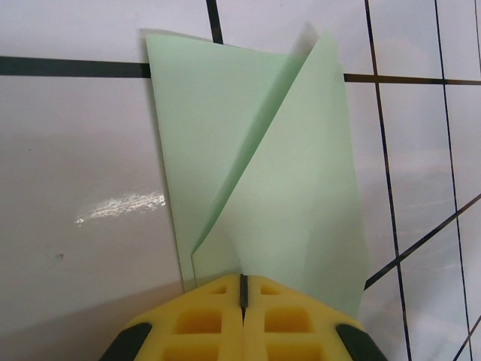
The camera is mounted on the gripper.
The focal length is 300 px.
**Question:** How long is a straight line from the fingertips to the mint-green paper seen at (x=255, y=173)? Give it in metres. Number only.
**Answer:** 0.039

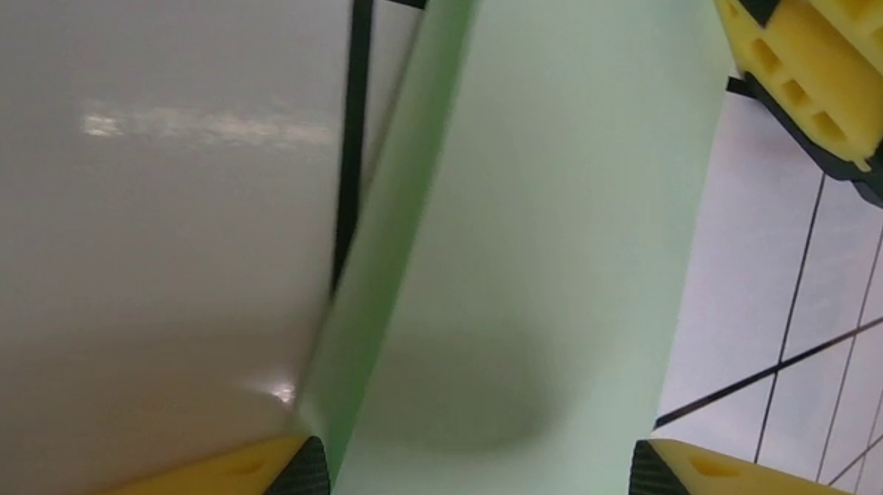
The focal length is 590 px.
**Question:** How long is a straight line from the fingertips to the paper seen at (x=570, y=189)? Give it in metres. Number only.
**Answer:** 0.060

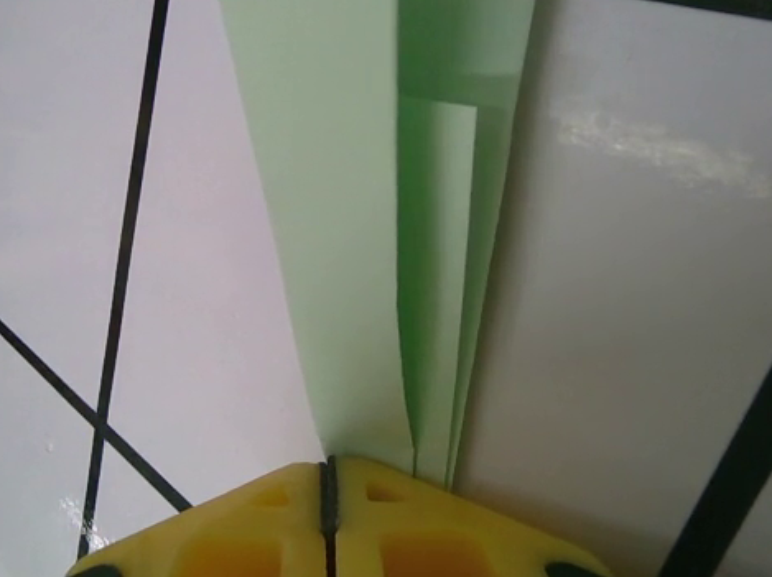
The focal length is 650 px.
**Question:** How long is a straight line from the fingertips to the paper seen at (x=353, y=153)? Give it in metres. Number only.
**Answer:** 0.049

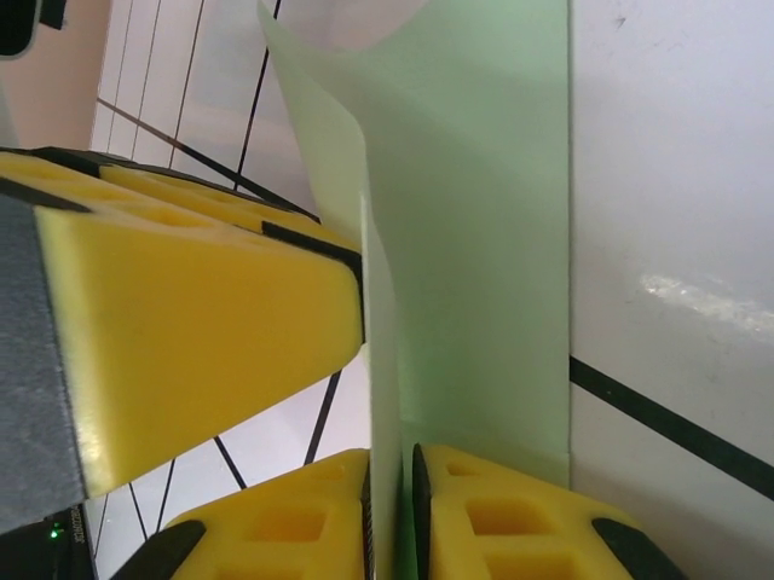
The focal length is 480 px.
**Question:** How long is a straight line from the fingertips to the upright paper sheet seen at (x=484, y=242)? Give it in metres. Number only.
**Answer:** 0.049

